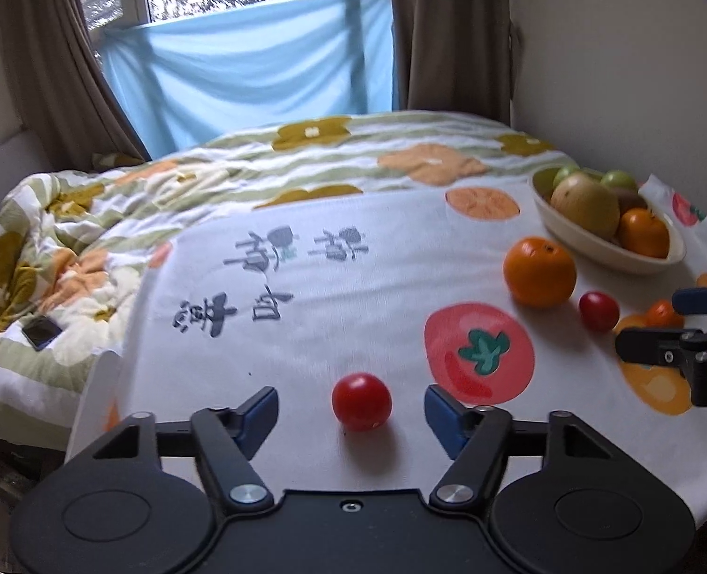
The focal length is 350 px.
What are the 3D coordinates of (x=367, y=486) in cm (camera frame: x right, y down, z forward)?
(0.8, 10.3, 16.1)

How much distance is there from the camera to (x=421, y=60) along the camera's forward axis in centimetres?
124.8

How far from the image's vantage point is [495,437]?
0.08 metres

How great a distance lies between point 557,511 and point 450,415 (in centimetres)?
6.2

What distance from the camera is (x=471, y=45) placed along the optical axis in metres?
1.22

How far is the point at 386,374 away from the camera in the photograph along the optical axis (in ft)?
0.70

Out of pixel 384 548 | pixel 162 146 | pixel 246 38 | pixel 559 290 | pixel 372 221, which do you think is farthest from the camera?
pixel 162 146

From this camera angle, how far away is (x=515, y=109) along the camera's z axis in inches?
52.42

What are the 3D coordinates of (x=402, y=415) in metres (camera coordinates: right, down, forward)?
(0.028, 0.074, 0.191)

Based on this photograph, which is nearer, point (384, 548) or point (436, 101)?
point (384, 548)

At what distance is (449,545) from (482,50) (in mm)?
1709

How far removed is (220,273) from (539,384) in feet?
0.90

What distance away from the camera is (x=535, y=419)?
179mm

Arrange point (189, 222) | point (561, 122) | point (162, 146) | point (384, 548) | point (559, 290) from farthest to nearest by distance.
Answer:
point (162, 146), point (561, 122), point (189, 222), point (559, 290), point (384, 548)

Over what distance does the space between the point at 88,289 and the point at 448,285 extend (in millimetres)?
774

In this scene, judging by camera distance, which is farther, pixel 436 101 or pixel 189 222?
pixel 436 101

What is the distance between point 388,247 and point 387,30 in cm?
151.3

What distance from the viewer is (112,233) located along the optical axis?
806 mm

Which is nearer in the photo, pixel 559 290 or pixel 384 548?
pixel 384 548

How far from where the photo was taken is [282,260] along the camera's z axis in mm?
308

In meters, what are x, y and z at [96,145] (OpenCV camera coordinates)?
(-1.221, -0.711, 1.245)

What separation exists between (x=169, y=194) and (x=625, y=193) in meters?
1.03

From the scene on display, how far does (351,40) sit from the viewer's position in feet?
4.27
